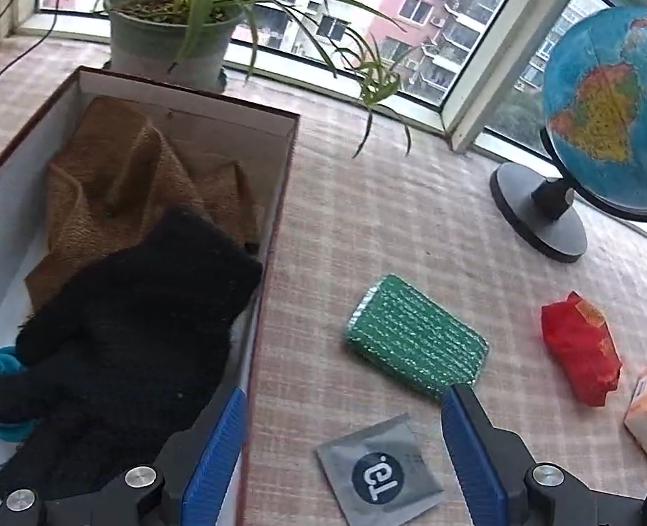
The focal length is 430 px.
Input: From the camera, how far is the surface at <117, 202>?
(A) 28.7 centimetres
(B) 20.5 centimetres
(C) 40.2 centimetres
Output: A
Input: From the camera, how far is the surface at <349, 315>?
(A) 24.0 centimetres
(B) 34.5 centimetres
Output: B
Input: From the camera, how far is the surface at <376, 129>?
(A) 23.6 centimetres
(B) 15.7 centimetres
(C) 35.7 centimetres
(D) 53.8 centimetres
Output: D
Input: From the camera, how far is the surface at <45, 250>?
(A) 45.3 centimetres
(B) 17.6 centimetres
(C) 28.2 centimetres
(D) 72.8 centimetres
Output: C
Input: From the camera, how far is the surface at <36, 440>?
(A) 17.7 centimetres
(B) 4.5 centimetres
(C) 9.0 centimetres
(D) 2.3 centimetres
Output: A
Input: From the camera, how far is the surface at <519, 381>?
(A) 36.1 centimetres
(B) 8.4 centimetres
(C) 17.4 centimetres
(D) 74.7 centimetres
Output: A
